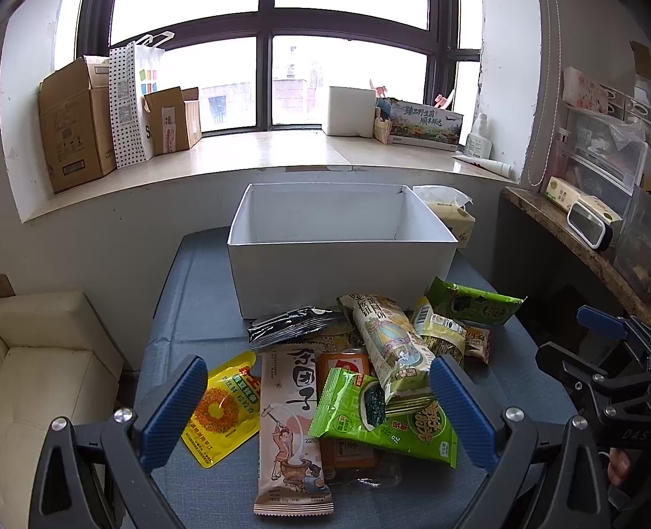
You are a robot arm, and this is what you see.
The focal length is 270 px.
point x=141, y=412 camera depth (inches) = 2.5
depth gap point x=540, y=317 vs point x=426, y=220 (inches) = 24.6
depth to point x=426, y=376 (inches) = 7.6
